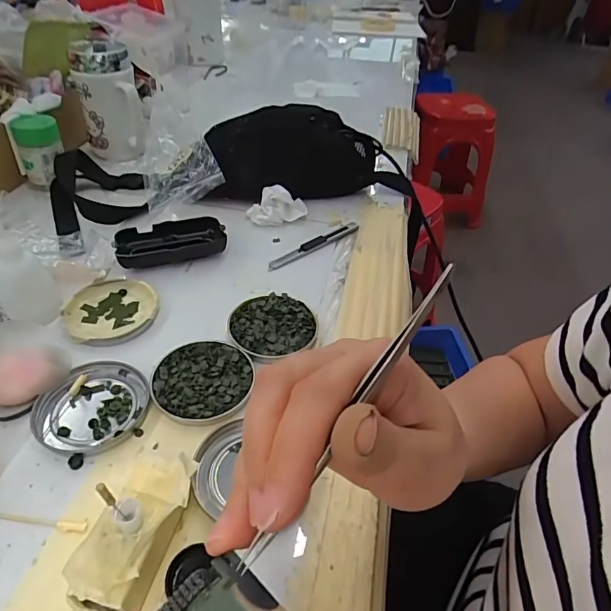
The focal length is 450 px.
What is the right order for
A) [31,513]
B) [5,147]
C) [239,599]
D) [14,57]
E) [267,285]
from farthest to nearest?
[14,57] → [5,147] → [267,285] → [31,513] → [239,599]

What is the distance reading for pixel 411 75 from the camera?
1.13 metres

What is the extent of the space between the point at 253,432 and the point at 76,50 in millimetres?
612

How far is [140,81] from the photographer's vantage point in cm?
76.7

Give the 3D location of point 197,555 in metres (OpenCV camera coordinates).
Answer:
(-0.064, 0.148, 0.270)

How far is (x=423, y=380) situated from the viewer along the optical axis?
0.19m

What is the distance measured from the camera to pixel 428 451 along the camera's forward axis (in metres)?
0.17

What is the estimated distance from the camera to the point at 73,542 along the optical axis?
270 mm

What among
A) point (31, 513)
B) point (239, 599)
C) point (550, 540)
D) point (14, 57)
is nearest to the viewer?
point (239, 599)

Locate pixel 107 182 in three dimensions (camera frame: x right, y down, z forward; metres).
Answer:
(-0.258, -0.161, 0.592)

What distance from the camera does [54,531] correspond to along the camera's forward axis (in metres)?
0.27

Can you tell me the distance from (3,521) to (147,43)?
0.92m

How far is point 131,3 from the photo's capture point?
1.01 metres

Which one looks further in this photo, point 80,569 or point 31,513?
point 31,513

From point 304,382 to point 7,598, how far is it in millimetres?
230

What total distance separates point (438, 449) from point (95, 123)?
2.080ft

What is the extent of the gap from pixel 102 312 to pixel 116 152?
32.7 cm

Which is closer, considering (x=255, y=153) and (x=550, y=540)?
(x=550, y=540)

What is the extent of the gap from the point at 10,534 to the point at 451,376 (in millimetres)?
1104

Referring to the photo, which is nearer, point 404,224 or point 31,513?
point 31,513

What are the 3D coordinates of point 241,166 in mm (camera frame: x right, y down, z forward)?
(-89, -196, 636)

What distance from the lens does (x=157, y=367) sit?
365 millimetres

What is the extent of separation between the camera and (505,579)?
0.26m
